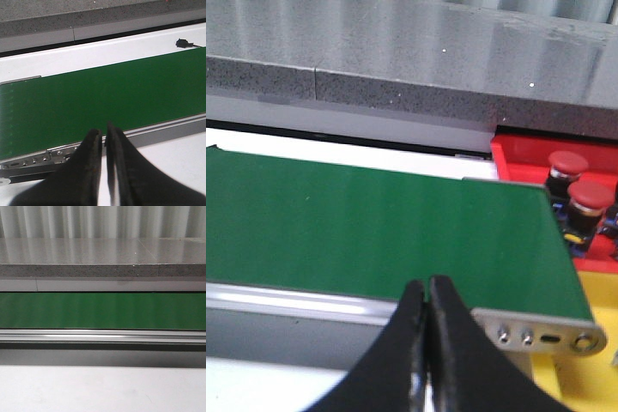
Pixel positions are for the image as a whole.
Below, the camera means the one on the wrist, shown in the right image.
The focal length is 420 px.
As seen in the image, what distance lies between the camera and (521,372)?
7.2 centimetres

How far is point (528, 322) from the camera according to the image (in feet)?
0.799

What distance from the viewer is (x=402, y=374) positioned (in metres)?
0.071

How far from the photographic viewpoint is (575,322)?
0.800 ft

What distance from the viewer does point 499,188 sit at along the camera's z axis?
36.2cm

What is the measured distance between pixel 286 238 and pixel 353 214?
5.1 cm

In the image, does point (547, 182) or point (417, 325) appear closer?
point (417, 325)

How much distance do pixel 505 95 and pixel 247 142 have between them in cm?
31.9

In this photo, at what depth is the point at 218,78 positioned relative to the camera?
50.0 cm

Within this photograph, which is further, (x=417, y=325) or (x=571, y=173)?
(x=571, y=173)

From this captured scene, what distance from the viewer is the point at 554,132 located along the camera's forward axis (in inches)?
20.49

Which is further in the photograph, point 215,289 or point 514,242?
point 514,242

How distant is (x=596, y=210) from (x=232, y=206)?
284mm

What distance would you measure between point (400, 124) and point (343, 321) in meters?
0.335

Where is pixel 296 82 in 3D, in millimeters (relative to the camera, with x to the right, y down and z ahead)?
(-135, -144, 497)

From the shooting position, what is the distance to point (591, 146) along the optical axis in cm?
52.5

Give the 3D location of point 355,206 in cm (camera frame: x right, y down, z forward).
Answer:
(-4.3, 0.0, 32.2)
